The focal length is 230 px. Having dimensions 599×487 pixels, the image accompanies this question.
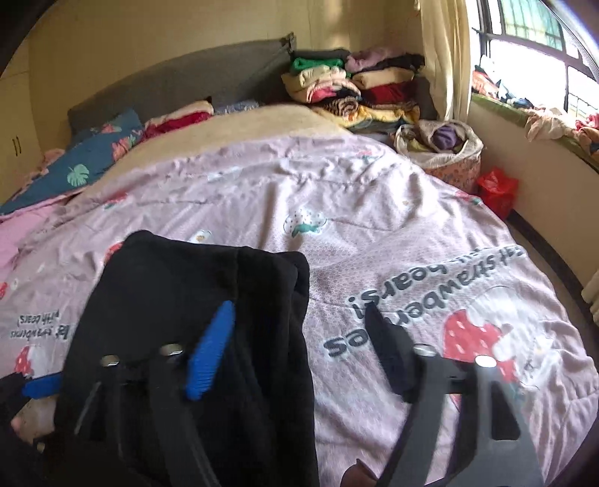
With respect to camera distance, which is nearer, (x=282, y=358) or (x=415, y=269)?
(x=282, y=358)

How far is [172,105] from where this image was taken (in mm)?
1355

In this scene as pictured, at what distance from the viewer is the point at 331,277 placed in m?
0.208

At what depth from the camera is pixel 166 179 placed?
0.454 meters

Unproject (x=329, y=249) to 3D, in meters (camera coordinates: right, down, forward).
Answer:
(0.033, 0.004, 0.237)

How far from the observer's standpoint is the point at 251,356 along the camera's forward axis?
126 mm

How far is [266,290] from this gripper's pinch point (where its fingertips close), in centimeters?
3.2

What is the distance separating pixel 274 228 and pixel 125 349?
0.203 metres

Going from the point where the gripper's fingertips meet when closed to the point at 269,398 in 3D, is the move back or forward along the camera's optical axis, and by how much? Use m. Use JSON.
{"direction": "back", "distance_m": 0.024}

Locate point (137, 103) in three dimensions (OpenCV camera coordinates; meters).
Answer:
(-1.280, -1.142, 1.241)

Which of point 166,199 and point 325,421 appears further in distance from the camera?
point 166,199

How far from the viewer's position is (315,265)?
22.3cm

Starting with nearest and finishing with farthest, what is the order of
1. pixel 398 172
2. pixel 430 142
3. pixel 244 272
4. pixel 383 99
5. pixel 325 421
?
pixel 325 421 < pixel 244 272 < pixel 398 172 < pixel 430 142 < pixel 383 99

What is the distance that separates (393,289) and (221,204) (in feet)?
0.885

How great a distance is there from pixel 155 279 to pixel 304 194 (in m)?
0.247

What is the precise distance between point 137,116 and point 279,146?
1.462m

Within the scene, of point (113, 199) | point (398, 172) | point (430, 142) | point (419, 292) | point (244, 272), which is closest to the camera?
point (244, 272)

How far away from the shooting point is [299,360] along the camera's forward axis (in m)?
0.123

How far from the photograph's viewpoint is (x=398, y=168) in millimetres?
390

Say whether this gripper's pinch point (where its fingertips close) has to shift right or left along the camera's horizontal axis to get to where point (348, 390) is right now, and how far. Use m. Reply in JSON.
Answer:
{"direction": "right", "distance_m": 0.033}

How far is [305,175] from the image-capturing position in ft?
1.302

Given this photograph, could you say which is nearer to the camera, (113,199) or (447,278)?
(447,278)

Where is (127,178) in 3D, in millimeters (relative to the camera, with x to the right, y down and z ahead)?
(-411, -161, 427)

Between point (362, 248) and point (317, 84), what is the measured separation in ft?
4.375

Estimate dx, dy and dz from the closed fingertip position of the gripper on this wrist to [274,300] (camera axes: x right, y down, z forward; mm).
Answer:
(-16, -1, 16)

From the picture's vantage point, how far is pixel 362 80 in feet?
3.710

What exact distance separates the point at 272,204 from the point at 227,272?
16.8cm
